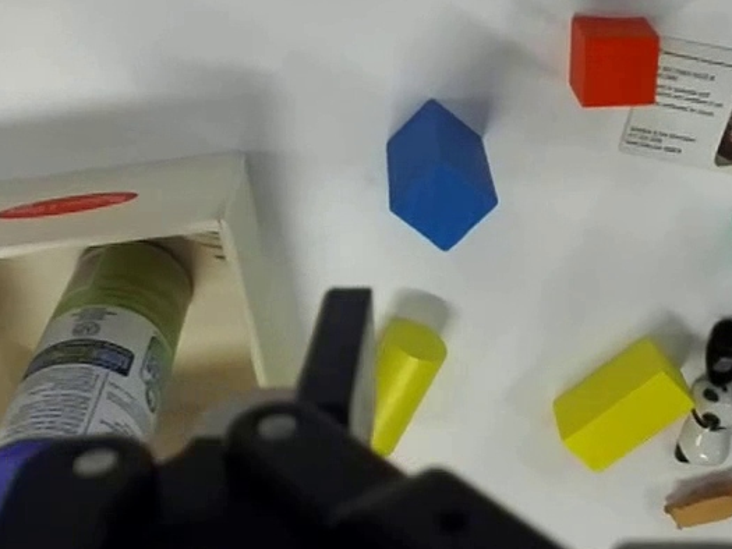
- A scan reads the image's pixels row by row starting from the top. Which does it reach first, the yellow block at (623, 404) or the blue block at (441, 177)?
- The blue block
- Suppose a hand passes sideways just in front of the lens, blocking the red cube at (614, 63) earlier than the blue block at (441, 177). From which side, left or right, did it enter?
- Right
- Which side of the yellow block at (623, 404) would you tap to send it away from the middle of the picture, right or left?
- Left
- If this photo is mirrored horizontally, which side of the red cube at (614, 63) will the blue block at (441, 177) be on, right or left?
- Right
